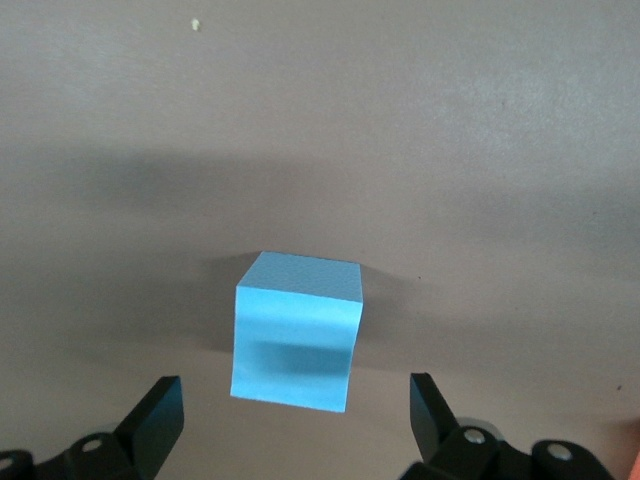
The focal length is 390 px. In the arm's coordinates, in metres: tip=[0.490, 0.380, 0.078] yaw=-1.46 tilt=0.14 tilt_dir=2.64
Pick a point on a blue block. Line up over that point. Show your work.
Blue block: pixel (298, 304)
Spot straight below the gripper: (301, 363)
Error right in the picture ≈ -0.001 m
Error up in the picture ≈ 0.029 m
Picture right, in the arm's axes = (cos(yaw), sin(yaw)) = (cos(-1.46), sin(-1.46)) = (0.111, -0.994)
Picture up, in the arm's axes = (-sin(yaw), cos(yaw)) = (0.994, 0.111)
Move = error right · picture right + error up · picture up = -0.001 · (0.111, -0.994) + 0.029 · (0.994, 0.111) = (0.029, 0.004) m
Target = tip + move = (0.490, 0.380) + (0.029, 0.004) = (0.519, 0.384) m
Length of the move = √(0.029² + 0.004²) = 0.029 m
Lined up before moving (within 0.02 m)? 0.029 ≥ 0.02, so no
